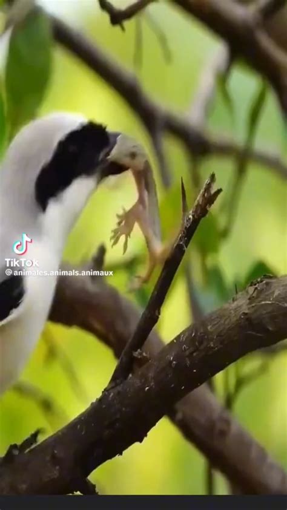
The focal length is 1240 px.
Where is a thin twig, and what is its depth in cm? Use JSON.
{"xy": [164, 281], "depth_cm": 33.9}
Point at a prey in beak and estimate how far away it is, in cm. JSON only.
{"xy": [141, 206], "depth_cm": 41.6}
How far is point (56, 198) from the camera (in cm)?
40.4
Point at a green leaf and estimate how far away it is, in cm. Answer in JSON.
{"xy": [27, 68], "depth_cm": 43.0}
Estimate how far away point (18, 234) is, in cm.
40.0
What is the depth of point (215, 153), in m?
0.491
